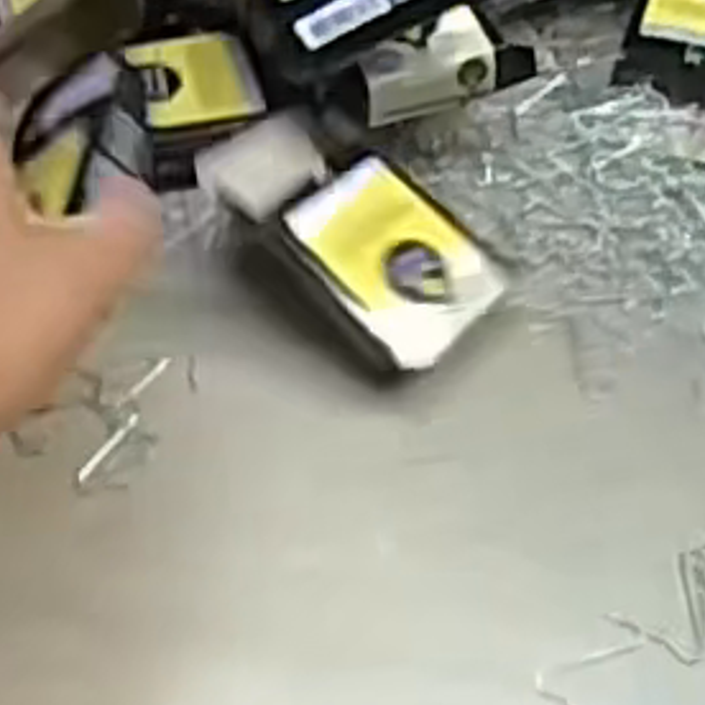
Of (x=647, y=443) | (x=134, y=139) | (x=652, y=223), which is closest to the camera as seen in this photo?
(x=134, y=139)

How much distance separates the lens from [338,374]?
1.659ft

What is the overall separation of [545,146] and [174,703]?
241 mm

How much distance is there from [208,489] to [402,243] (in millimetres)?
99

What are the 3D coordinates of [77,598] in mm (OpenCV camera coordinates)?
(-81, 72, 457)

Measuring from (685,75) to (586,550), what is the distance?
0.19 meters

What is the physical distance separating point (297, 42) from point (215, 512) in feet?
0.51

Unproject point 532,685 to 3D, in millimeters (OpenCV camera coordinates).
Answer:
(50, 93, 440)

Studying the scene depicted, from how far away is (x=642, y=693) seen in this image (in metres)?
0.44

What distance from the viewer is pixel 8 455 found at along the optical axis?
1.591 ft

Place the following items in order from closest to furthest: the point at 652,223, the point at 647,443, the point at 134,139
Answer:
1. the point at 134,139
2. the point at 647,443
3. the point at 652,223

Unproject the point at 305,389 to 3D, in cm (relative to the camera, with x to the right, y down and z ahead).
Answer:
(-1.5, 1.2, 50.1)

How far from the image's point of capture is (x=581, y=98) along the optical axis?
56.7 cm

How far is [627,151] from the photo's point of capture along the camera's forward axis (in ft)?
1.82

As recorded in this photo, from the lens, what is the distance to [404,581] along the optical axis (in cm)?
46.2

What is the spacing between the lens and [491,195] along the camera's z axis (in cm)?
54.4

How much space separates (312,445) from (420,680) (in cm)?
8.5

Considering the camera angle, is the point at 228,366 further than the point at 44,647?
Yes

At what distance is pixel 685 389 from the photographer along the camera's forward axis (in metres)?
0.50

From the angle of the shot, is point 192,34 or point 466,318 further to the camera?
point 192,34

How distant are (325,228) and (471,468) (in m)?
0.09

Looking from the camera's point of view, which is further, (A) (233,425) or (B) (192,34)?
(B) (192,34)

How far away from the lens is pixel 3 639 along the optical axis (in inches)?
17.63
